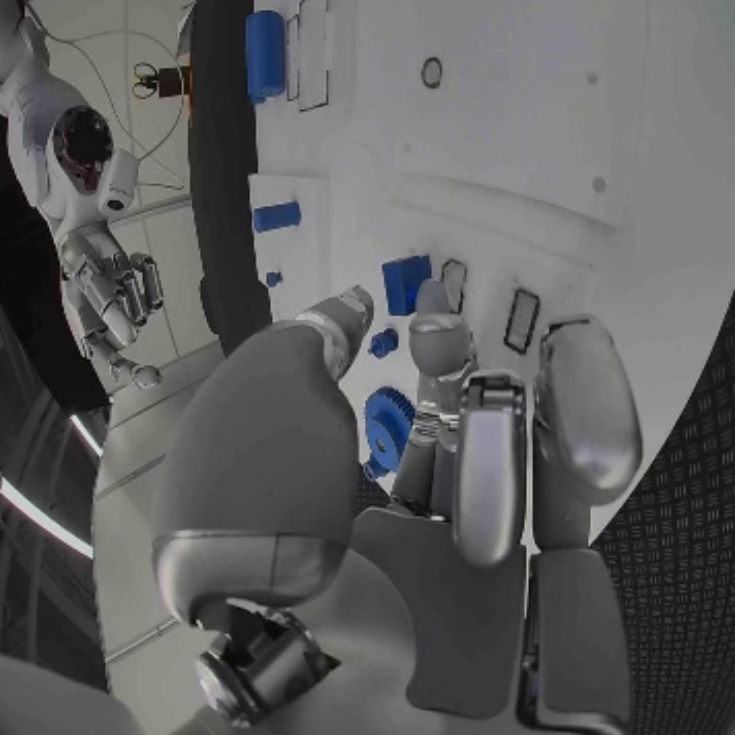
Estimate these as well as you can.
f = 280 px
Depth reading at point x=174, y=85?
A: 0.619 m
B: 0.363 m
Answer:
A
Which sits further from the lens, point x=304, y=67 or point x=304, y=213?
A: point x=304, y=213
B: point x=304, y=67
Answer:
A
Estimate how far point x=292, y=44 lies from point x=473, y=176 in the physical scene.
A: 0.183 m
B: 0.119 m
C: 0.050 m
D: 0.077 m
Answer:
A
Which lies at a shorter distance from the camera: point x=387, y=337 or point x=469, y=133?
A: point x=469, y=133
B: point x=387, y=337
Answer:
A
